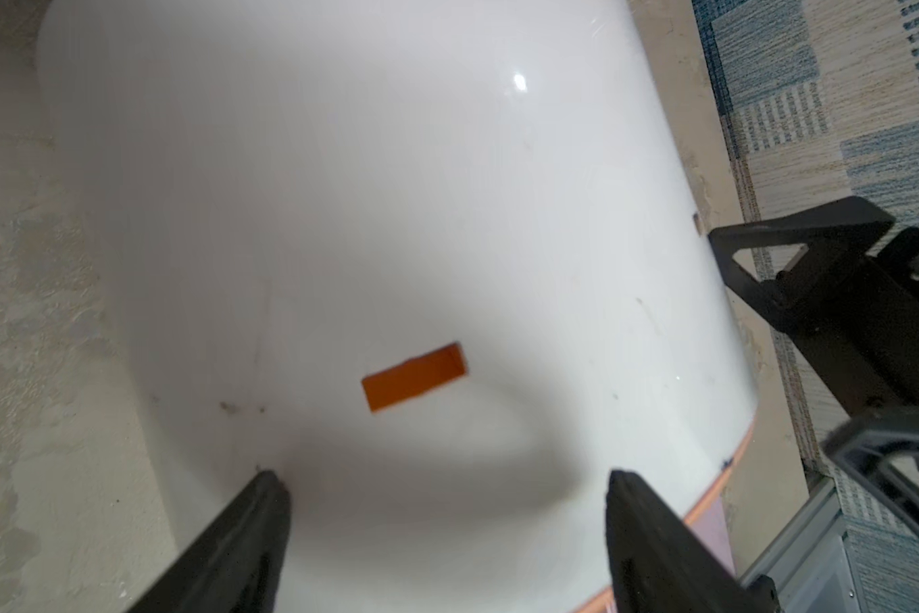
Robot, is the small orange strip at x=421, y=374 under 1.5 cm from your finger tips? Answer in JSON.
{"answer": false}
